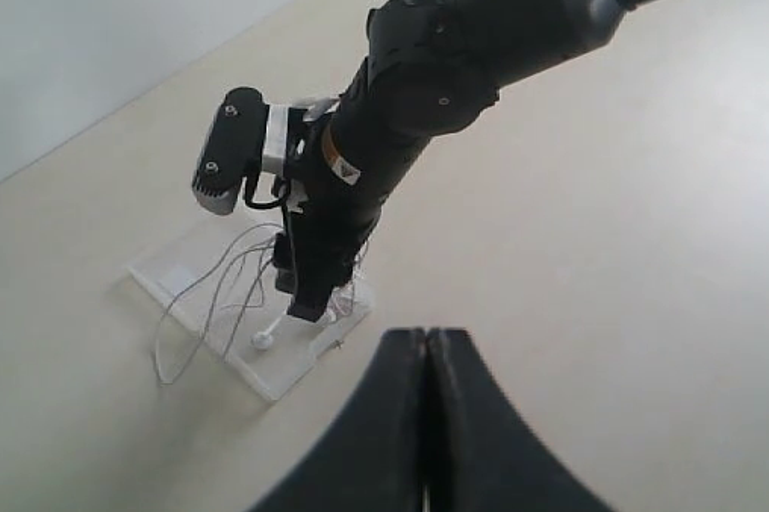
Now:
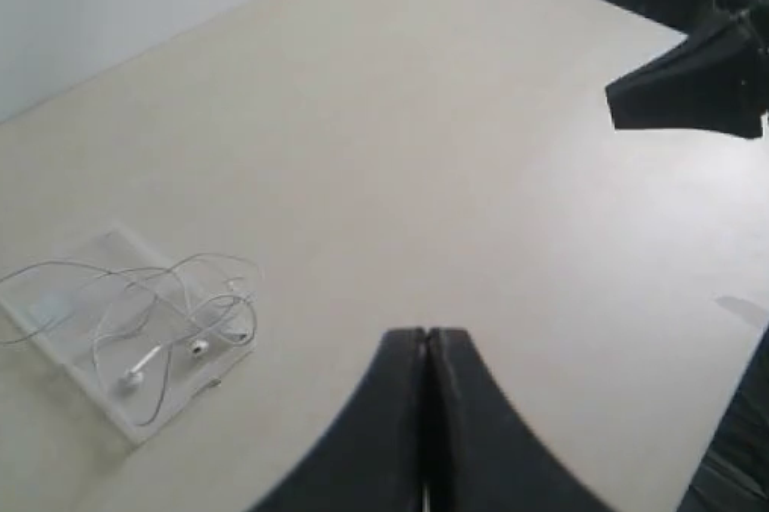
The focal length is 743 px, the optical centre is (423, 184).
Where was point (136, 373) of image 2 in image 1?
[267, 336]
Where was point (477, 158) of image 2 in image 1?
[582, 111]
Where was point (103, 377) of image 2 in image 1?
[236, 341]
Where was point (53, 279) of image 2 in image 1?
[182, 253]
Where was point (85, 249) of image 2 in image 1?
[208, 223]
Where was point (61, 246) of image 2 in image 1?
[186, 221]
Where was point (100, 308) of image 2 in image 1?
[226, 278]
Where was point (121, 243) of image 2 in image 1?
[240, 215]
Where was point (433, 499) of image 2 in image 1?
on the gripper
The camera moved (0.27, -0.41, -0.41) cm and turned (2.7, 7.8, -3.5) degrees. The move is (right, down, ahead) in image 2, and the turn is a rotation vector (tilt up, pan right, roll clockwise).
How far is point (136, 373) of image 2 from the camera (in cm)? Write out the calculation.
Match in image 1: (267, 336)
Lens distortion: small
With the camera's turn undone = (267, 336) rotated by (-2.7, -7.8, 3.5) degrees = (145, 366)
Disparity in x = 145 − 136 = 9 px, too small to triangulate
Depth ≈ 55.8 cm
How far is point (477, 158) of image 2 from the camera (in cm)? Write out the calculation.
Match in image 1: (582, 111)
Lens distortion: small
With the camera's turn undone = (582, 111) rotated by (-2.7, -7.8, 3.5) degrees = (481, 154)
Disparity in x = 481 − 477 = 4 px, too small to triangulate
Depth ≈ 77.3 cm
